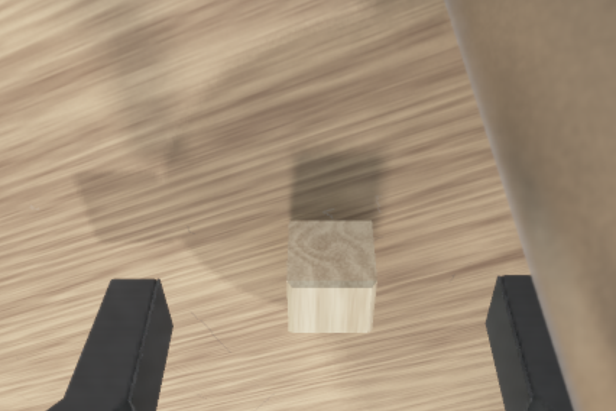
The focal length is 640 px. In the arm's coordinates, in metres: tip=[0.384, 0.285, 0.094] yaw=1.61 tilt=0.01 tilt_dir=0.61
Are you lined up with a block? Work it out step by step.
Block: at (331, 277)
Spot straight below the gripper: (326, 214)
Error right in the picture ≈ 0.001 m
Error up in the picture ≈ -0.001 m
Picture right, in the arm's axes = (cos(yaw), sin(yaw)) = (cos(1.61), sin(1.61)) = (-0.039, 0.999)
Picture up, in the arm's axes = (-sin(yaw), cos(yaw)) = (-0.999, -0.039)
Move = error right × picture right + error up × picture up = 0.001 × (-0.039, 0.999) + (-0.001) × (-0.999, -0.039) = (0.001, 0.001) m
New position = tip + move = (0.384, 0.285) + (0.001, 0.001) = (0.385, 0.286) m
Length of the move = √(0.001² + 0.001²) = 0.001 m
Lined up (within 0.02 m)? 0.001 < 0.02, so yes
